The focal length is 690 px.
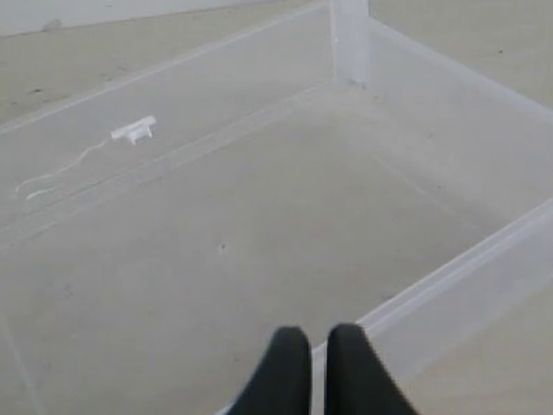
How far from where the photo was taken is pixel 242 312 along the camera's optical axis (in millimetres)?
354

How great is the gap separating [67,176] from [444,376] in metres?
0.27

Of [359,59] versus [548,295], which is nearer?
[548,295]

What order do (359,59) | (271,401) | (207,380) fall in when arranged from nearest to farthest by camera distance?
(271,401)
(207,380)
(359,59)

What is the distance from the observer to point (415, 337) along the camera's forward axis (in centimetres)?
29.7

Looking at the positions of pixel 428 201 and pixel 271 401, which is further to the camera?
pixel 428 201

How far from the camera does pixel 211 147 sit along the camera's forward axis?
476mm

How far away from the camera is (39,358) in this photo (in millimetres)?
352

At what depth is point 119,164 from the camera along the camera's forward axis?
1.518 ft

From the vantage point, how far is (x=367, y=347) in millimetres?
107

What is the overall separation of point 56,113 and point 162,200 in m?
0.08

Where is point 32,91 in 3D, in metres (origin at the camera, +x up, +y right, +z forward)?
(0.095, -0.199, 0.581)

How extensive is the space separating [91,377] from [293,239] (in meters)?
0.13

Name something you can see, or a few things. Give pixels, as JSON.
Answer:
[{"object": "clear box", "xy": [506, 252]}]

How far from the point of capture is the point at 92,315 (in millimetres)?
369

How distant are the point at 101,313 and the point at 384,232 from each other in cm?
15.8

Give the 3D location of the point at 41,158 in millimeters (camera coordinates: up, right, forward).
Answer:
(30, -142, 430)

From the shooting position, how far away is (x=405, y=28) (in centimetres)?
57.4
